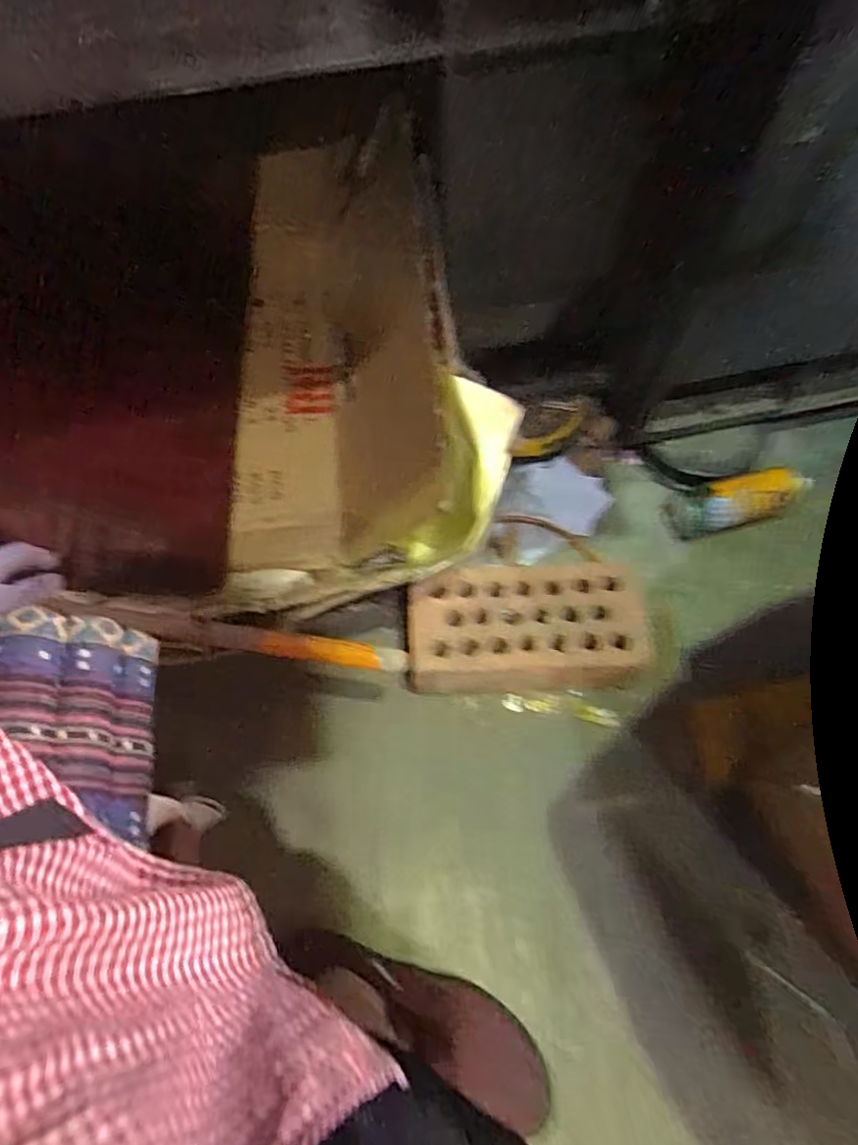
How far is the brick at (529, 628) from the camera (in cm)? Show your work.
Edge pixels: (406, 631), (649, 623)
True span ≈ 25.8 cm
Apparent span = √((649 − 406)² + (631 − 623)²) = 243 px
Focal length ≈ 640 px
Depth = focal length × true span / apparent span = 640 × 25.8 / 243 = 68.0 cm
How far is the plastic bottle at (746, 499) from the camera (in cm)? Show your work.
Edge pixels: (667, 522), (811, 480)
True span ≈ 20.9 cm
Apparent span = √((811 − 667)² + (522 − 480)²) = 150 px
Depth = focal length × true span / apparent span = 640 × 20.9 / 150 = 89.2 cm
